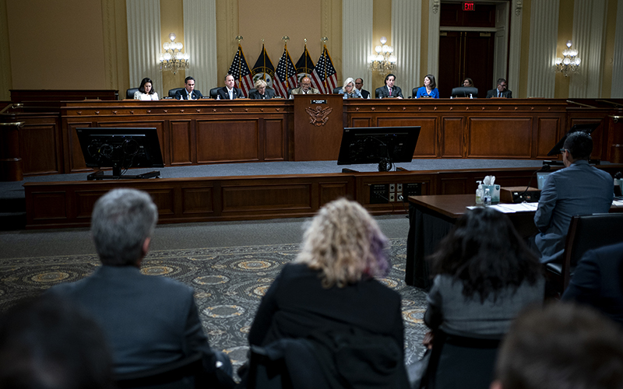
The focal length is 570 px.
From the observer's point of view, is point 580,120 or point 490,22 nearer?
point 580,120

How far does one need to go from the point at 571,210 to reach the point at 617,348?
3.36 metres

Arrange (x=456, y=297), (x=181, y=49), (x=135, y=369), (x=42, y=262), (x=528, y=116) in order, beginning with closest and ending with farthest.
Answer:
1. (x=135, y=369)
2. (x=456, y=297)
3. (x=42, y=262)
4. (x=528, y=116)
5. (x=181, y=49)

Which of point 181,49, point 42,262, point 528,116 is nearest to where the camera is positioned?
point 42,262

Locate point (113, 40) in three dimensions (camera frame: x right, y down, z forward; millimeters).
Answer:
(-4236, -3288, 12273)

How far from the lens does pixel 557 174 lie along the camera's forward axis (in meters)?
3.87

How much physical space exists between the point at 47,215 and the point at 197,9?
24.1 feet

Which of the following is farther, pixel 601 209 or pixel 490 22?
pixel 490 22

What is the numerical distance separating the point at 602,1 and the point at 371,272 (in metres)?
14.5

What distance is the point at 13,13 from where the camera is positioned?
11.6 metres

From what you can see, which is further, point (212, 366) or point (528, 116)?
point (528, 116)

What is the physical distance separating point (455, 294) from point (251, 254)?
134 inches

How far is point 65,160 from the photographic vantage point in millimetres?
9062

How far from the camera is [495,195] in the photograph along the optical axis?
452 cm

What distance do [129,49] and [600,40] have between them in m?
11.1

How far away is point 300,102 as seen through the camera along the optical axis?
1003 cm

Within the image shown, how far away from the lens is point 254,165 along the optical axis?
391 inches

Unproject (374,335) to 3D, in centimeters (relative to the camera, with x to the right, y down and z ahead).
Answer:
(21, 47, 189)

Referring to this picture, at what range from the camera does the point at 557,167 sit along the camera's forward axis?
24.2ft

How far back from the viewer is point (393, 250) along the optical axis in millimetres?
5625

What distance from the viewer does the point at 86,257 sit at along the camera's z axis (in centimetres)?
534

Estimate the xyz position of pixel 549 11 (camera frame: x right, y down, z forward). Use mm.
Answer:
(5794, -4467, 13984)

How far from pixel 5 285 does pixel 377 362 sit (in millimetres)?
3810
